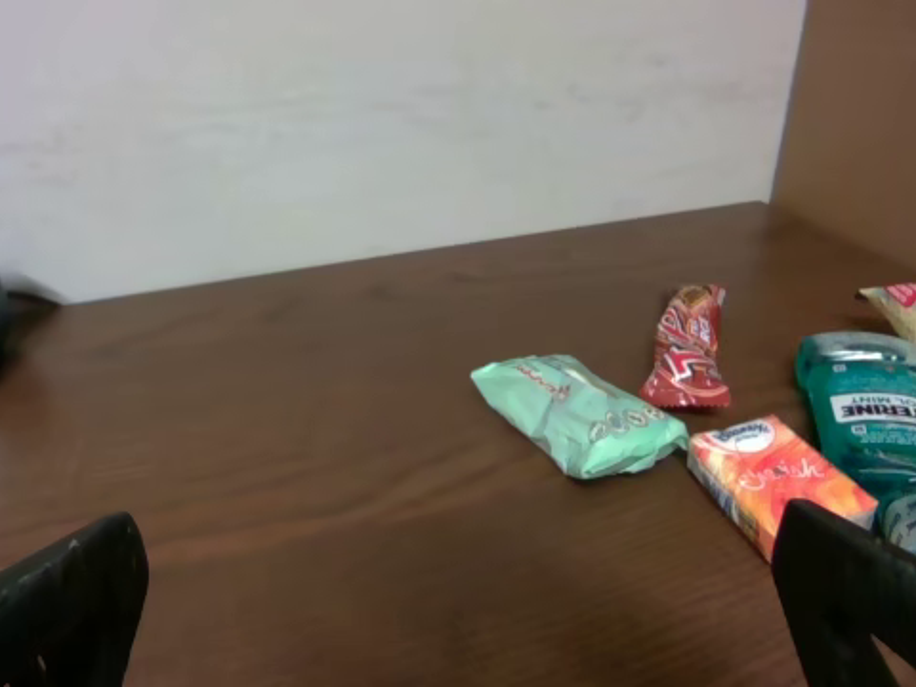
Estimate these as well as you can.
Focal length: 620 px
**Question:** Robot, how far are your fingertips from the green packet at pixel (600, 430)? Answer in a sentence.
**Answer:** The gap between the jaw tips and the green packet at pixel (600, 430) is about 24.4 cm.

**Question:** Need the left-right offset of the teal mouthwash bottle at pixel (871, 380) wrt the fingertips. Answer in a sentence.
**Answer:** Taken left-right from the claw, the teal mouthwash bottle at pixel (871, 380) is located 23.5 cm right.

**Question:** Are my fingertips within 50 cm of the red candy bar at pixel (686, 384)?
**Answer:** yep

